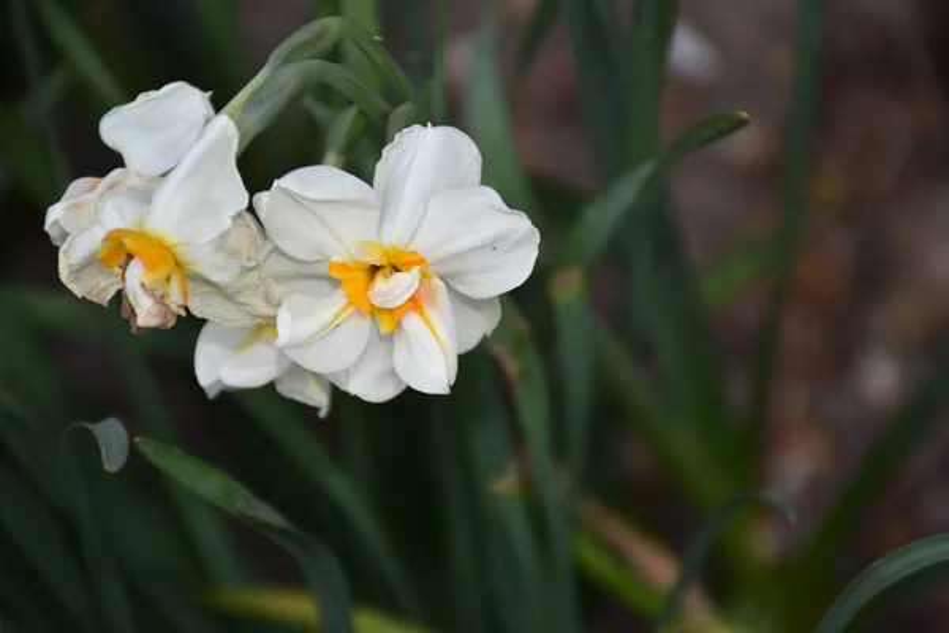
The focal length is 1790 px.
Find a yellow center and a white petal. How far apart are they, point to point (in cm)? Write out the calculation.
Yellow center: at (370, 274), depth: about 31.5 cm
White petal: at (476, 242), depth: about 30.4 cm
Gap in the image plane: about 1.9 cm
Depth gap = 31.5 - 30.4 = 1.1 cm
Total distance = sqrt(gap in the image plane^2 + depth gap^2) = sqrt(1.9^2 + 1.1^2) = 2.2 cm
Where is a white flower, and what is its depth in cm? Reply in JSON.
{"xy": [394, 265], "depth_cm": 31.2}
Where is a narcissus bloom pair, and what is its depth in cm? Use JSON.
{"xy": [307, 265], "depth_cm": 31.1}
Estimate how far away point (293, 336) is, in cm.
30.3
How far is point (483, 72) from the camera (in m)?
0.460
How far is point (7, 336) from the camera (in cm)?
45.8
